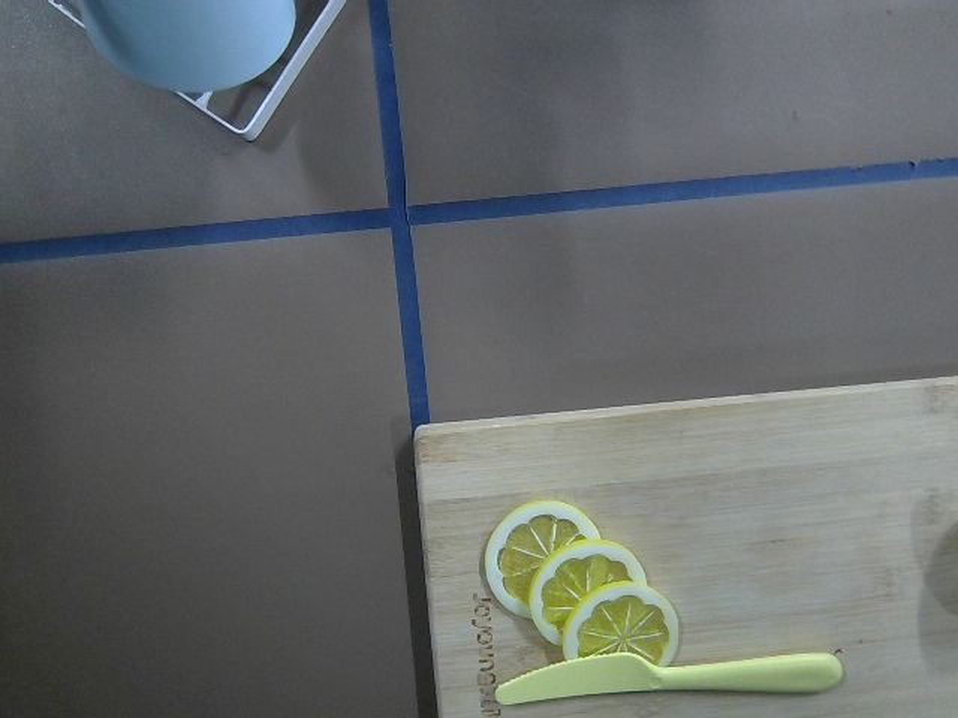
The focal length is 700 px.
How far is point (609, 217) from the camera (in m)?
0.353
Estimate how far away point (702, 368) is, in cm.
35.8
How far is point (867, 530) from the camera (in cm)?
35.0
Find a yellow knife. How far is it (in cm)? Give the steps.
Location: (617, 672)
Endpoints: (509, 680), (842, 667)
Apparent size = sqrt((842 - 509)^2 + (680 - 667)^2) = 333 px
Physical size ≈ 16.9 cm
Depth = focal length * physical size / apparent size = 700 * 16.9 / 333 = 35.5 cm
